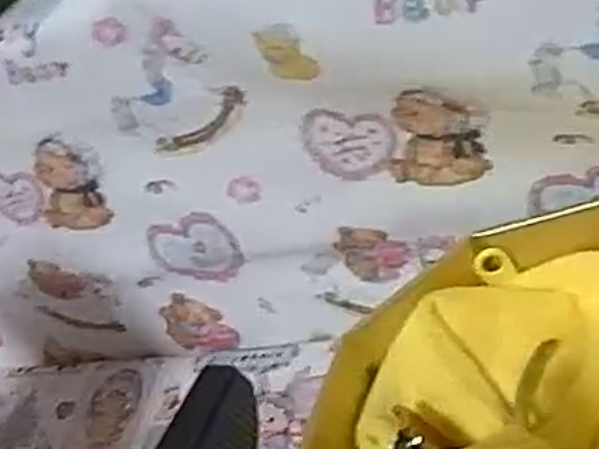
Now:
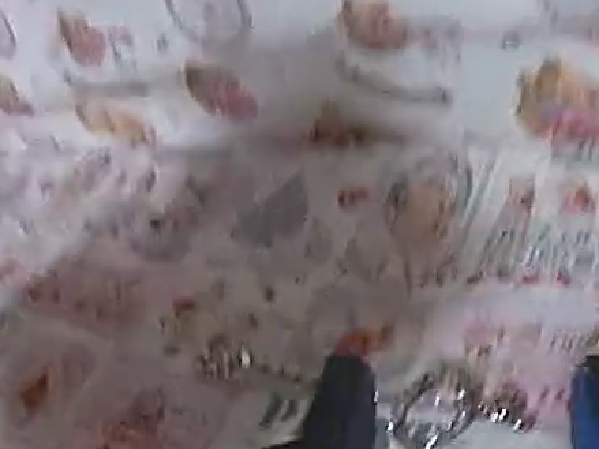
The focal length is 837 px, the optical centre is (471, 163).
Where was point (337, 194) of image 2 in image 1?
[56, 406]
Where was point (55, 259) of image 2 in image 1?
out of view
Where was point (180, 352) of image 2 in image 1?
out of view
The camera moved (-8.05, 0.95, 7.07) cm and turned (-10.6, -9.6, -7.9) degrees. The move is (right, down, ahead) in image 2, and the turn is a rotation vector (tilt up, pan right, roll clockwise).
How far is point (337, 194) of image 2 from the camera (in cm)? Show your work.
Match in image 1: (56, 406)
Lens distortion: too large to triangulate
Depth by eye ~ 26.6 cm
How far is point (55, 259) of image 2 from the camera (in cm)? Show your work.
Match in image 1: out of view, so can't triangulate
Depth by eye ~ 28.7 cm
